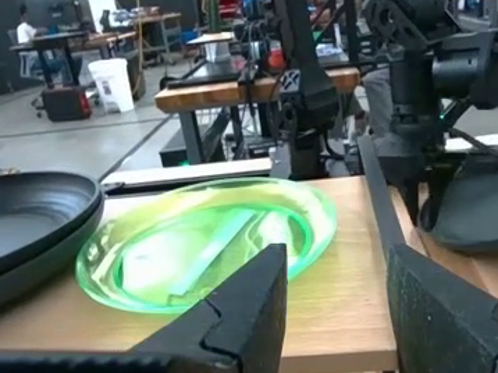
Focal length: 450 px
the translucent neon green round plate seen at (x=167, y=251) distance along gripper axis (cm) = 16.7
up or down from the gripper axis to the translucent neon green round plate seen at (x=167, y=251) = down
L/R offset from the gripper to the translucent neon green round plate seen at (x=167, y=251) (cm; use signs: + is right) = -10.0
